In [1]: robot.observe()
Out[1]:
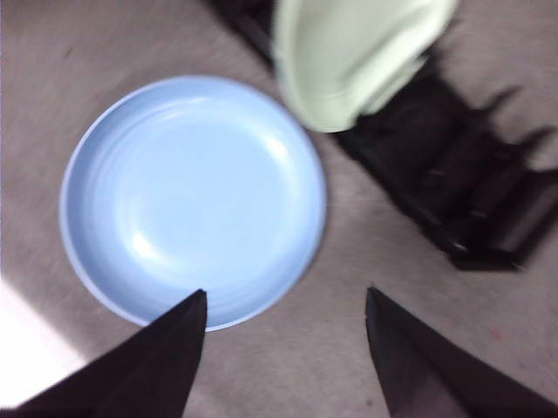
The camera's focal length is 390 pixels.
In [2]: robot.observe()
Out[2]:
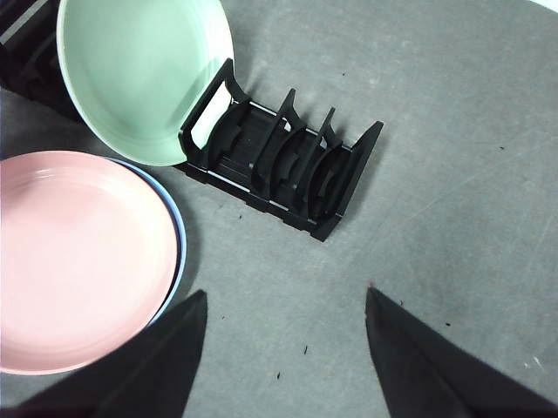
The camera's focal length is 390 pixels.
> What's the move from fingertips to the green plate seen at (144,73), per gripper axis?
140 mm to the left / 55 mm up / 308 mm forward
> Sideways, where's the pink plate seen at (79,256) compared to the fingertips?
201 mm to the left
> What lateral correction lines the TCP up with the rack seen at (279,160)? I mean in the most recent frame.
8 mm to the left
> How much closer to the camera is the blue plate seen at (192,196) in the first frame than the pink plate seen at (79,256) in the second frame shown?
56 mm
